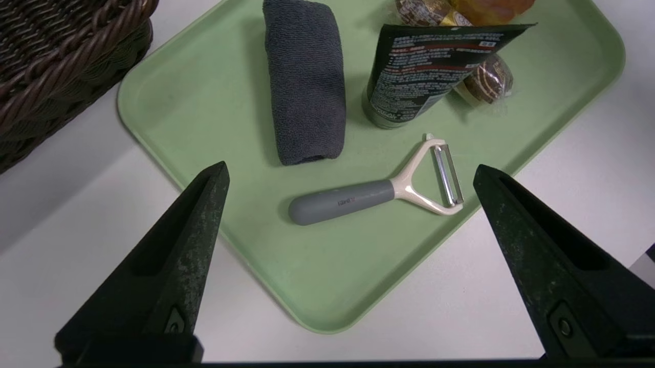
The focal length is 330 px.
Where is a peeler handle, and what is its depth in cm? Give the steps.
Pixel: (317, 207)
Edges: (289, 214), (393, 188)
Apparent size = √((393 − 289)² + (214 − 188)²) = 107 px
Actual size ≈ 8.6 cm
Distance from the camera = focal length × actual size / apparent size = 330 × 8.6 / 107 = 26.5 cm
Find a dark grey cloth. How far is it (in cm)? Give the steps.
Pixel: (303, 41)
Edges: (271, 83), (343, 75)
Apparent size = √((343 − 271)² + (83 − 75)²) = 72 px
Actual size ≈ 5.5 cm
Distance from the camera = focal length × actual size / apparent size = 330 × 5.5 / 72 = 25.2 cm
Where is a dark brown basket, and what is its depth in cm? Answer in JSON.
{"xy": [73, 41], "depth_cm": 17.2}
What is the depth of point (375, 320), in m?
0.28
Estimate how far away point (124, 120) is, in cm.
25.8
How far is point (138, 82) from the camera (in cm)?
26.6
